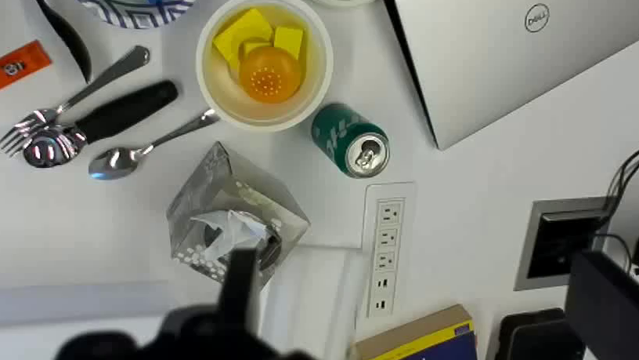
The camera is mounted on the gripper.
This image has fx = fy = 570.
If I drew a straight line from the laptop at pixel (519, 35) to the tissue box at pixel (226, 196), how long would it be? 42.1 cm
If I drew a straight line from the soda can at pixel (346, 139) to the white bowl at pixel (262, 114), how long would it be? 10.7 cm
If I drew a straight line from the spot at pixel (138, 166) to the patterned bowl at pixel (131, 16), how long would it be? 17.9 cm
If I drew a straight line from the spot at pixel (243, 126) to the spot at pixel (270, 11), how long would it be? 12.9 cm
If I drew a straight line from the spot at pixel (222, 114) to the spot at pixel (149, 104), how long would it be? 8.6 cm
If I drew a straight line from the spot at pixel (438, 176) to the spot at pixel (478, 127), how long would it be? 9.1 cm
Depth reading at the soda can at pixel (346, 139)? 64.0 cm
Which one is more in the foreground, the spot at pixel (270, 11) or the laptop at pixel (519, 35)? The spot at pixel (270, 11)
